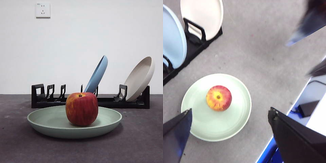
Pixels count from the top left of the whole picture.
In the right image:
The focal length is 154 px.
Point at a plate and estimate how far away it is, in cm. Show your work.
Position in the image: (204, 126)
Opposite edges: (203, 76), (230, 137)
Span in the image = sqrt((230 - 203)^2 + (137 - 76)^2) = 67 px
True span: about 20.0 cm
Distance from the camera = focal length * true span / span in the image = 154 * 20.0 / 67 = 46.0 cm
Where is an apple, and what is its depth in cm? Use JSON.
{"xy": [218, 97], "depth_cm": 40.6}
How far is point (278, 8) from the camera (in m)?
0.656
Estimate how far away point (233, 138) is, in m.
0.417
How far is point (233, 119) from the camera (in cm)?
43.5
